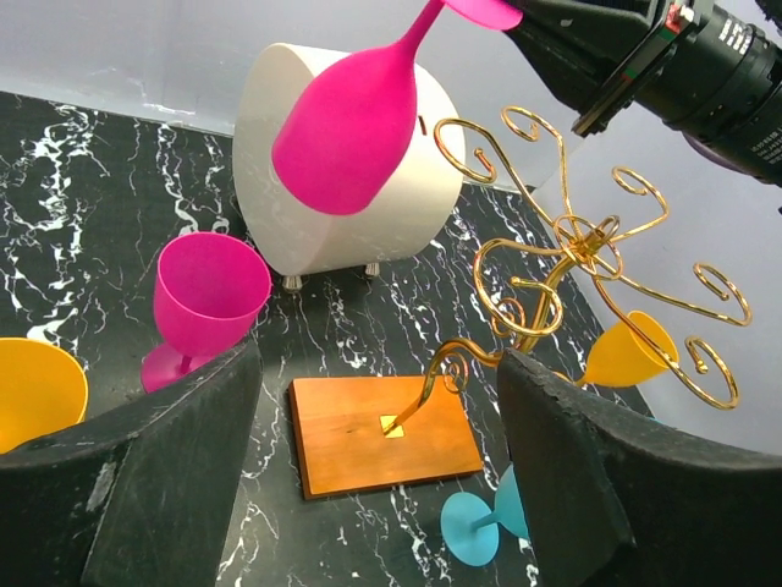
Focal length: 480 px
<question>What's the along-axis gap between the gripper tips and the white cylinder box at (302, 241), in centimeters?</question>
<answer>28.6 cm</answer>
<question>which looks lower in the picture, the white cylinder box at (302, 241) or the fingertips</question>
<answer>the fingertips</answer>
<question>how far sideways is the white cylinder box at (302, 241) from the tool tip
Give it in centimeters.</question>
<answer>8.4 cm left</answer>
